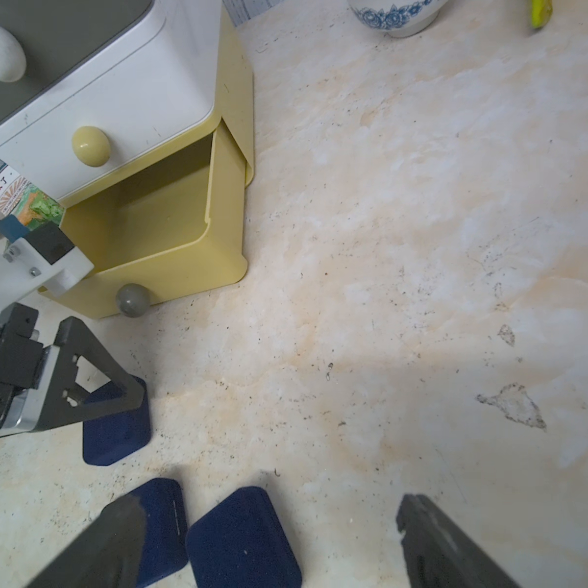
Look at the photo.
The along-axis distance from the fingertips to the navy brooch box at (117, 433) works out to 119 millimeters.
